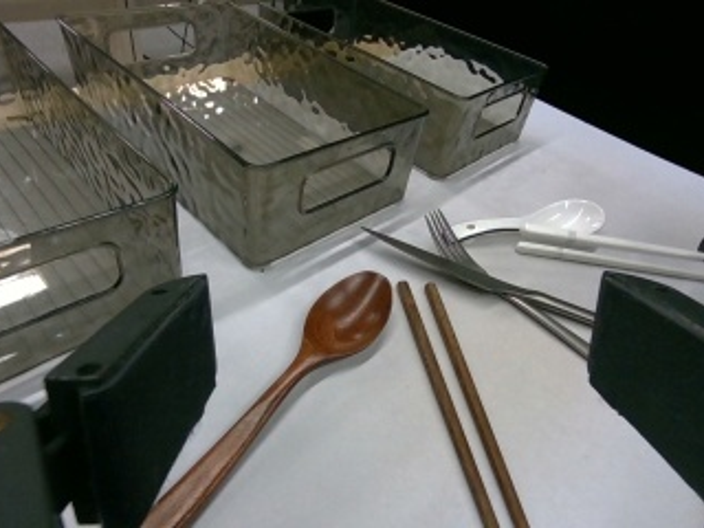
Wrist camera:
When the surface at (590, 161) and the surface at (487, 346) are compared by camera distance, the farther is the surface at (590, 161).
